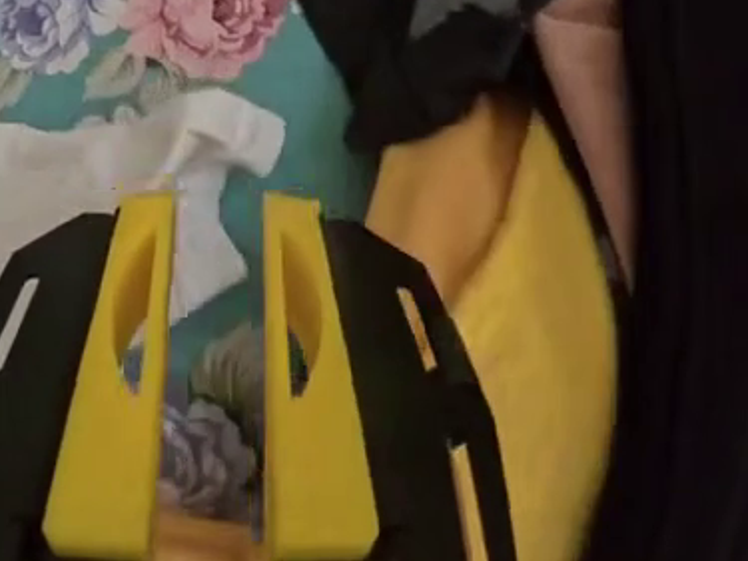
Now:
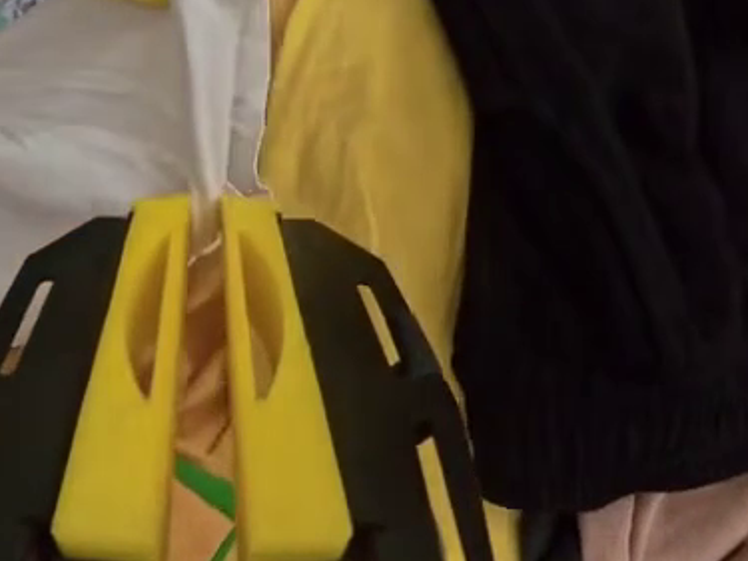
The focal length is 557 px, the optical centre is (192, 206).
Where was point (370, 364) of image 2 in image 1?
on the gripper
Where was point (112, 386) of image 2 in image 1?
moved
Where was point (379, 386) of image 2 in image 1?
on the gripper
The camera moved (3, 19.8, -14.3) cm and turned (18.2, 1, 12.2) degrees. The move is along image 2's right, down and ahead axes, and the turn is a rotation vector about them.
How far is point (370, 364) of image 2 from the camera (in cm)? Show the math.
Same point in image 1: it moves with the camera, so can't triangulate
Estimated depth ≈ 7.9 cm
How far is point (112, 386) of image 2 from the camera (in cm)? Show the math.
Same point in image 1: it moved, so can't triangulate
Estimated depth ≈ 7.6 cm
